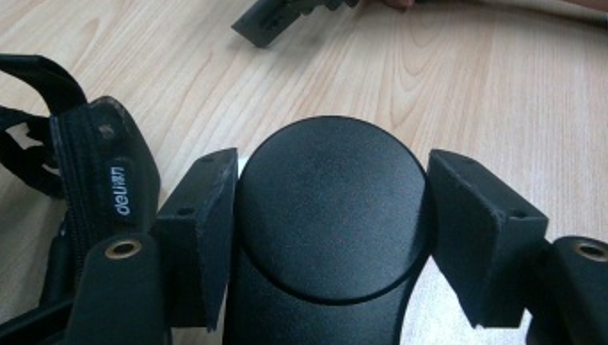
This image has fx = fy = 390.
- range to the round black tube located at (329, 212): 91 millimeters.
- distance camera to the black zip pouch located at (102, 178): 121 millimeters.
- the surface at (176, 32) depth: 266 millimeters.
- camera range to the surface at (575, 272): 63 millimeters.
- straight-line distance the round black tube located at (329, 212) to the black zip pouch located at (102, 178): 77 millimeters.
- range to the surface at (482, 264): 76 millimeters.
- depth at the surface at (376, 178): 94 millimeters.
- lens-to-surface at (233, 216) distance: 93 millimeters.
